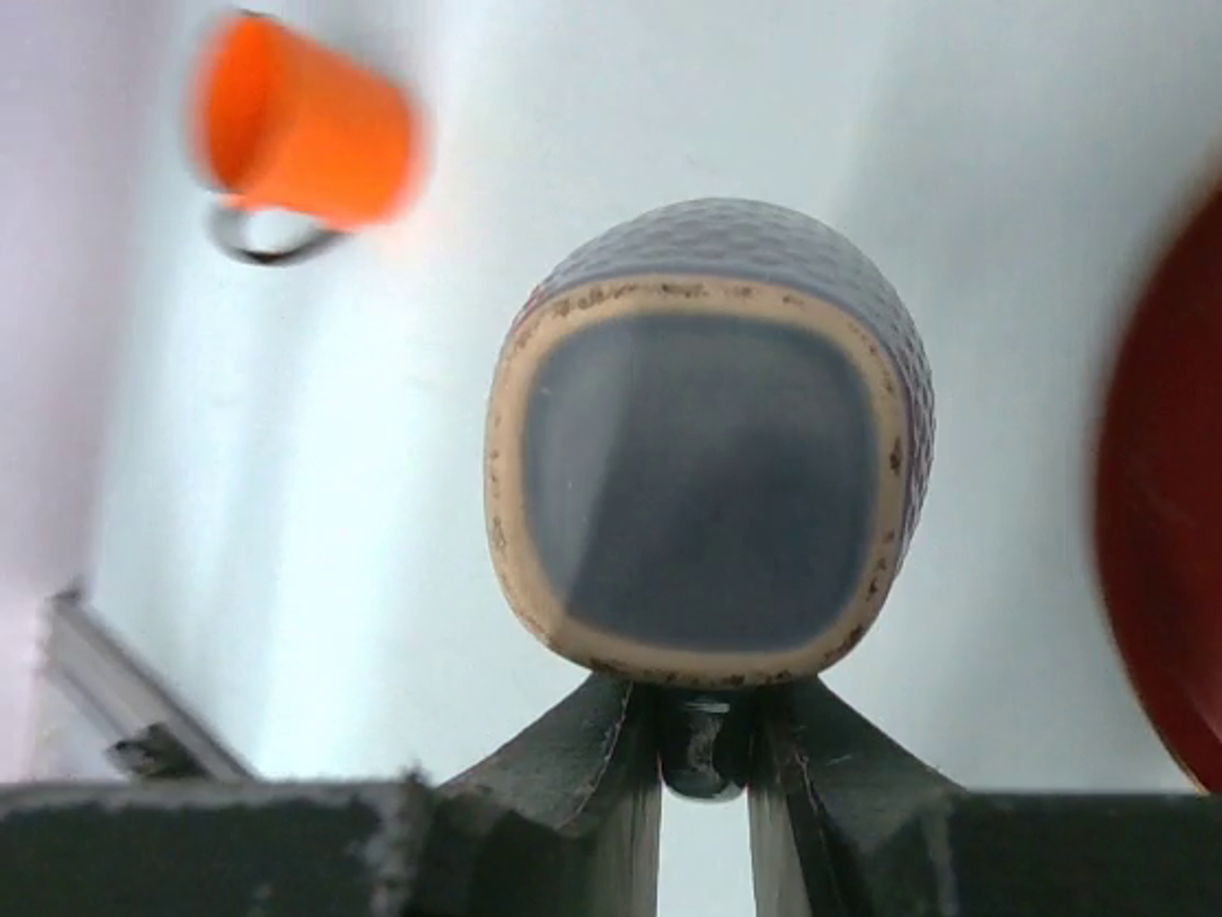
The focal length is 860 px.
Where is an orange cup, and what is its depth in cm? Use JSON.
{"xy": [304, 130], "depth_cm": 42.9}
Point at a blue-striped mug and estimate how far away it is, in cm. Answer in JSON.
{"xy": [711, 445], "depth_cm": 8.5}
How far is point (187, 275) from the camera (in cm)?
60.4
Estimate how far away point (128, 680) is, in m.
0.68
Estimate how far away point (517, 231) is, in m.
0.43
